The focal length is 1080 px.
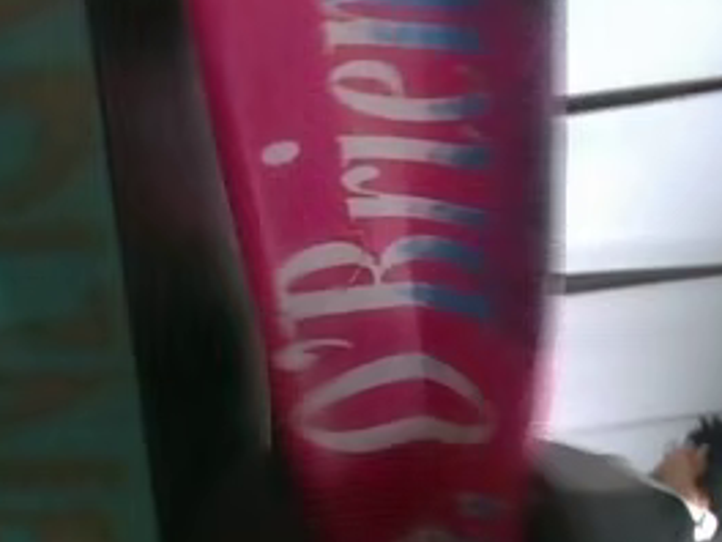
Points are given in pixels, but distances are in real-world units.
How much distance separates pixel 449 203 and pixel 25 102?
0.195 ft

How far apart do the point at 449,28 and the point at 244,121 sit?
0.01 metres

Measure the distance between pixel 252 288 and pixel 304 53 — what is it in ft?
0.06

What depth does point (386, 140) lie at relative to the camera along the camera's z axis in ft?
0.25

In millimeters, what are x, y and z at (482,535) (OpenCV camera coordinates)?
(9, 20, 81)

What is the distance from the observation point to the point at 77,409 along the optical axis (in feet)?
0.39

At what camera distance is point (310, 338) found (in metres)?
0.08

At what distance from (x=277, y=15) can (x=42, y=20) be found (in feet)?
0.17

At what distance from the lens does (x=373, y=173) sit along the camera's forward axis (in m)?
0.08

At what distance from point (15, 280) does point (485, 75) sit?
0.06 m

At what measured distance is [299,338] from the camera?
79mm

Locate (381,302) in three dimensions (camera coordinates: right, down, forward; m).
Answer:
(0.001, 0.002, 0.078)

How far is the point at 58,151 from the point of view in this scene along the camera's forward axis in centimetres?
11.6

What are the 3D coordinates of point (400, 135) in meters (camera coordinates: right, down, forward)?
(0.003, -0.009, 0.076)

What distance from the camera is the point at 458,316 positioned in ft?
0.26

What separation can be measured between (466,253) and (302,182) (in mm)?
13

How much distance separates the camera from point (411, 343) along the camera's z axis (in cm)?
7.8

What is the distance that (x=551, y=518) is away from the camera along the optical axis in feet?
0.26
